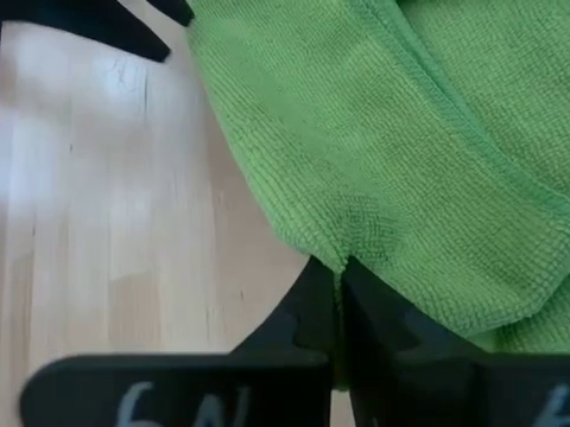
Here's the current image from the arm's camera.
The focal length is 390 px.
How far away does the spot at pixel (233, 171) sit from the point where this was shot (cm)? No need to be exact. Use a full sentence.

The z-distance from the camera to the spot at pixel (233, 171) is 21 cm.

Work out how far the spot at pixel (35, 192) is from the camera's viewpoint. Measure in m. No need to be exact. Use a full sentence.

Along the camera's viewing axis, the spot at pixel (35, 192) is 0.33 m out.

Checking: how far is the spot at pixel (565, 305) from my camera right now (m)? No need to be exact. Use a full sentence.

Seen from the camera, the spot at pixel (565, 305) lies at a depth of 0.11 m.

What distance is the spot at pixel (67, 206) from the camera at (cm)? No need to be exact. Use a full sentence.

The camera sees the spot at pixel (67, 206) at a depth of 30 cm.

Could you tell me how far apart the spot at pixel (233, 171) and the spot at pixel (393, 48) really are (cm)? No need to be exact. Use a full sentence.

Taking depth into account, the spot at pixel (233, 171) and the spot at pixel (393, 48) are 10 cm apart.

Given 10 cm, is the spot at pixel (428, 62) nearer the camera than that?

no

